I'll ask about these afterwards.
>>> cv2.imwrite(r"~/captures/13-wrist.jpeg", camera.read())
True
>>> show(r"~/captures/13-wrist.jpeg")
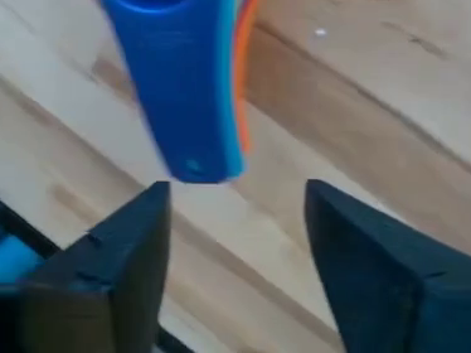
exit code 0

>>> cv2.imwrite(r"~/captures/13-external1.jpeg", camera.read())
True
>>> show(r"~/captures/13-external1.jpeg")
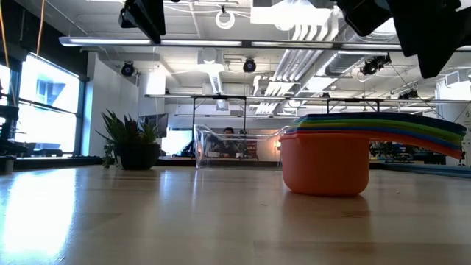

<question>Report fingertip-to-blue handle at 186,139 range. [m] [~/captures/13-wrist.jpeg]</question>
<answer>Close to 0.064 metres.</answer>
